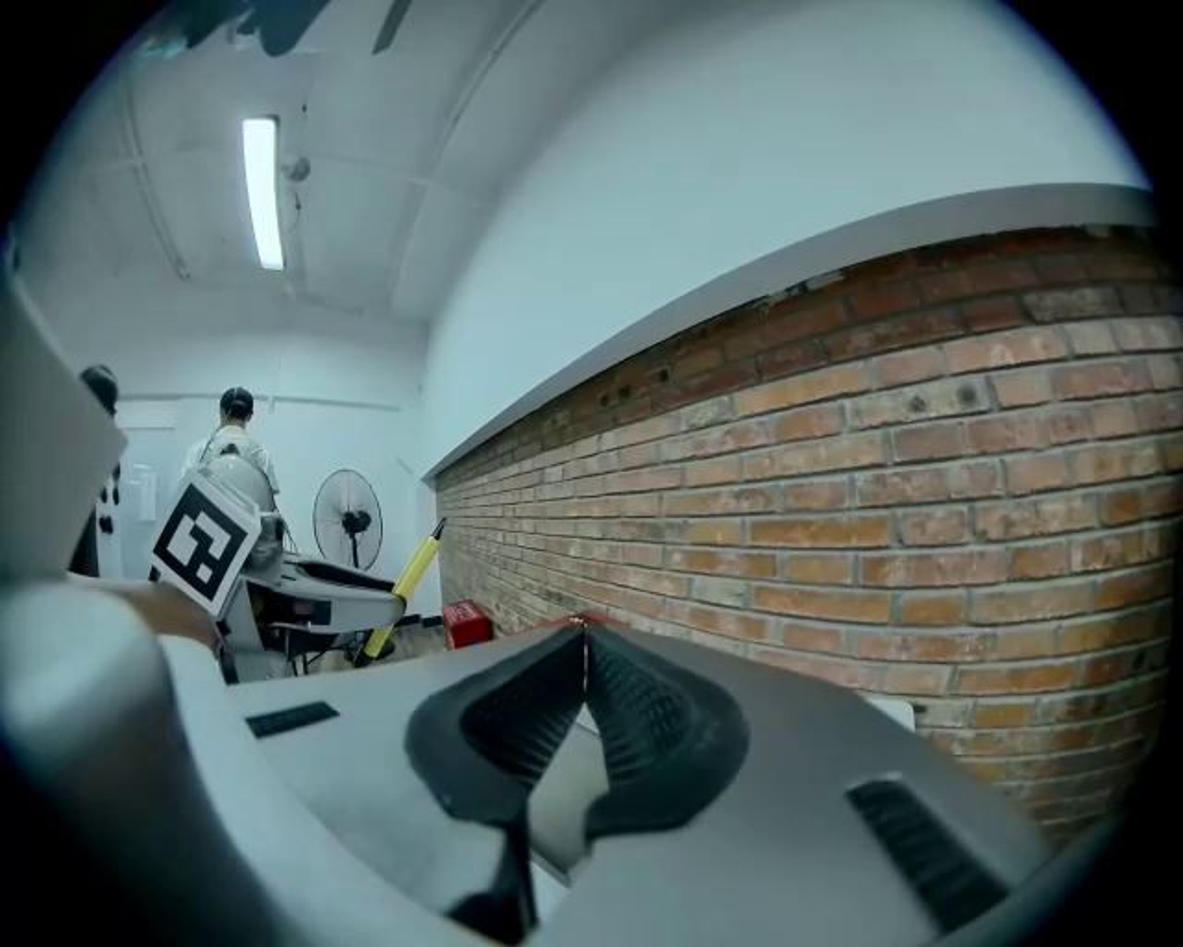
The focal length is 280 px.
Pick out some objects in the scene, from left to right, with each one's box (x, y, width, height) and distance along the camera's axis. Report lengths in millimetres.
- black electric fan: [314, 470, 69, 100], 1587 mm
- red box: [444, 599, 48, 50], 1219 mm

